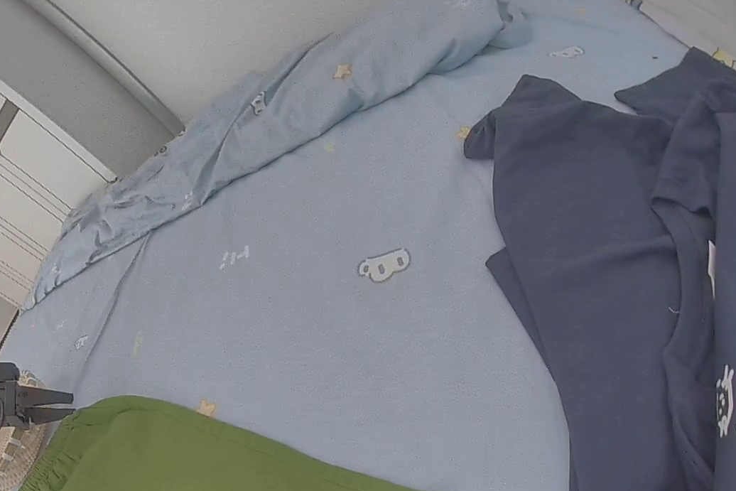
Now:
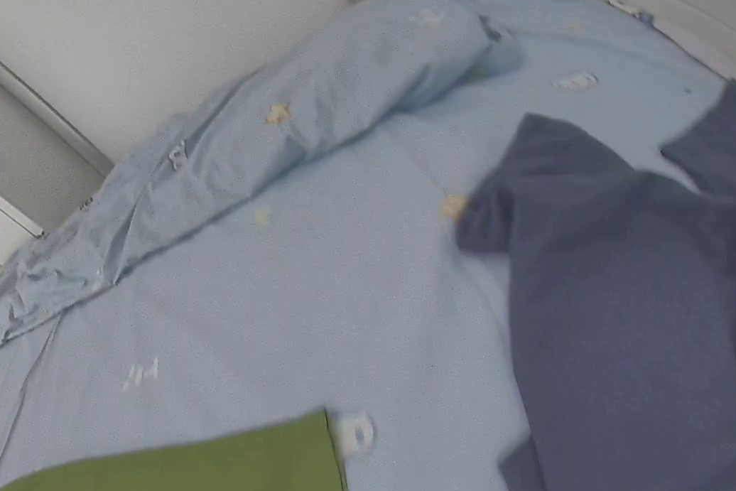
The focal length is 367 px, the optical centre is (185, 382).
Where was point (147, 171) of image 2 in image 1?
[230, 116]
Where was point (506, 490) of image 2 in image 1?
[491, 276]
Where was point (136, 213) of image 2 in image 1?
[223, 147]
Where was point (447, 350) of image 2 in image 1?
[455, 211]
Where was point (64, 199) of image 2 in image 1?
[135, 151]
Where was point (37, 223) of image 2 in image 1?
[111, 170]
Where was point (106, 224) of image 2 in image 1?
[194, 158]
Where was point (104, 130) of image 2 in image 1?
[172, 88]
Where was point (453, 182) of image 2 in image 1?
[467, 119]
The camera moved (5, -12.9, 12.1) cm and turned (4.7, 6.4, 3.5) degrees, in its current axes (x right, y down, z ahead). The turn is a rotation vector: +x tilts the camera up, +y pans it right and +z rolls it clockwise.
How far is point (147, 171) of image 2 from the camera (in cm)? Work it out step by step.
In image 1: (230, 116)
Lens distortion: too large to triangulate
Depth: about 56.4 cm
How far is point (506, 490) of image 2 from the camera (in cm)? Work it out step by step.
In image 1: (491, 276)
Lens distortion: too large to triangulate
Depth: about 14.1 cm
